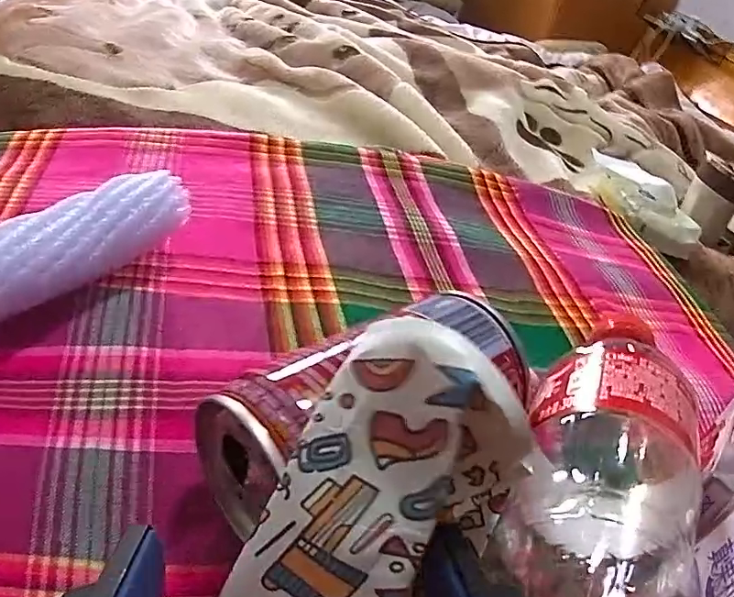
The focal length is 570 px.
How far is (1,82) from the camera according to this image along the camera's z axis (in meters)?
0.384

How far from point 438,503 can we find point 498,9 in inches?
98.23

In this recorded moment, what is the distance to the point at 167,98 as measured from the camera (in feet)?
1.578

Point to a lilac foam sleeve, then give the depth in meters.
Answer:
(48, 261), 0.164 meters

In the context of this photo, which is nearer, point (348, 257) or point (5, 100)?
point (348, 257)

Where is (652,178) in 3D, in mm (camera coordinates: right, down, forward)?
(340, -152, 600)

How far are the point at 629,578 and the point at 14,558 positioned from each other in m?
0.147

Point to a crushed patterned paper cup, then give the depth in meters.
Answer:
(350, 527), 0.094 meters

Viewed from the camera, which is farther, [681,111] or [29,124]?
[681,111]

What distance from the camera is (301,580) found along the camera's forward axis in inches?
3.66

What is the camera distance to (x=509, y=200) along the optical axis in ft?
1.176

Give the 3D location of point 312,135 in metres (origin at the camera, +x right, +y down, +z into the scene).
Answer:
(-0.049, -0.157, 0.522)

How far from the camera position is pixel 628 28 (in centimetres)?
183.9

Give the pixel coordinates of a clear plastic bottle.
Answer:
[607, 481]

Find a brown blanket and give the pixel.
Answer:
(304, 60)

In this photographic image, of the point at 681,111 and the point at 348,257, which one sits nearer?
the point at 348,257

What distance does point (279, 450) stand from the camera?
0.113 m

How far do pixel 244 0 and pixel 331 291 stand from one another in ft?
3.437

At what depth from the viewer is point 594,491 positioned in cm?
11.7

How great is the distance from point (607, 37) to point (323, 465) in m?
2.251

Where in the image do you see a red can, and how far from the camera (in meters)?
[277,426], 0.117 meters

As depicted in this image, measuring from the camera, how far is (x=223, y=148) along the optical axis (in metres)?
0.308
